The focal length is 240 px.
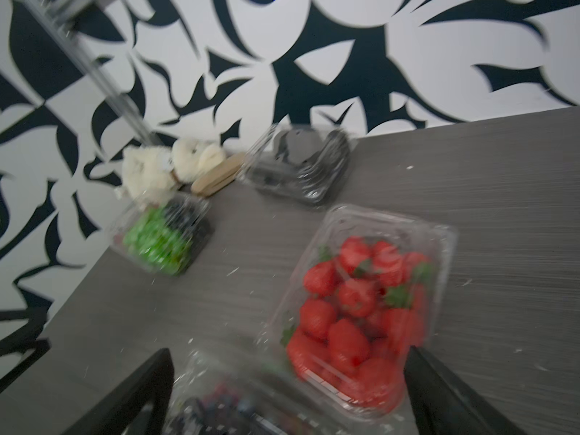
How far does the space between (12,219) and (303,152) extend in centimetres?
63.9

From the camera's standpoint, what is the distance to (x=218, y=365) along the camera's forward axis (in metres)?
0.332

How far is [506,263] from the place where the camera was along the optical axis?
27.8 centimetres

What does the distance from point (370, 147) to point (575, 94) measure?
323mm

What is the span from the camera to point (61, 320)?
0.524 metres

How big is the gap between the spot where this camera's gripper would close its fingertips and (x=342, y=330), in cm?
16.5

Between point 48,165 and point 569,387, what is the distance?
928mm

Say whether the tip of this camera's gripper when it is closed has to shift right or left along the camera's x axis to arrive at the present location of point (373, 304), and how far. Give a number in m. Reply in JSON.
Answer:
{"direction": "right", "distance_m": 0.085}

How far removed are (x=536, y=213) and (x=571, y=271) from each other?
0.078 metres

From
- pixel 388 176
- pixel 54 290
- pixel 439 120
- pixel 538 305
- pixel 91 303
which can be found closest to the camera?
pixel 538 305

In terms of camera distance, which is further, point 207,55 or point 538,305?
point 207,55

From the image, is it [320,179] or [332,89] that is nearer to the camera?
[320,179]

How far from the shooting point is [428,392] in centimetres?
7.9

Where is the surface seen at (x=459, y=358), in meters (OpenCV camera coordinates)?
(0.172, 0.134, 0.241)

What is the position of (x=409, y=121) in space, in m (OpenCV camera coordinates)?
(0.249, -0.186, 0.500)

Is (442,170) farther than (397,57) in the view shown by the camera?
No

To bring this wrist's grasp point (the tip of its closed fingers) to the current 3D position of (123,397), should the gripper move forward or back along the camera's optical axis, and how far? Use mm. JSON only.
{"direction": "back", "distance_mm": 28}

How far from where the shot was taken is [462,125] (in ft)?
1.453

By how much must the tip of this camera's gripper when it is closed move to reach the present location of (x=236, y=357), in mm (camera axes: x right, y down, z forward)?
(-74, 126, 234)

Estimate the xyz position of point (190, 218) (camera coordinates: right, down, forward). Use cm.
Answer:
(-18.7, 0.1, 46.3)

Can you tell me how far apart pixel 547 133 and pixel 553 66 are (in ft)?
0.327

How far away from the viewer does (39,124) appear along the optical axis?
0.570 m

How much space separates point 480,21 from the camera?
36.6 centimetres

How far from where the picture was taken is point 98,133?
67.1cm

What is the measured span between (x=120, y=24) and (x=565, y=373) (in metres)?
0.886

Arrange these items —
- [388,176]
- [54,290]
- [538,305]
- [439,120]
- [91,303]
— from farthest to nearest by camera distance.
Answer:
[54,290] → [91,303] → [439,120] → [388,176] → [538,305]

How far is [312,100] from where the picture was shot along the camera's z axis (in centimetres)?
54.2
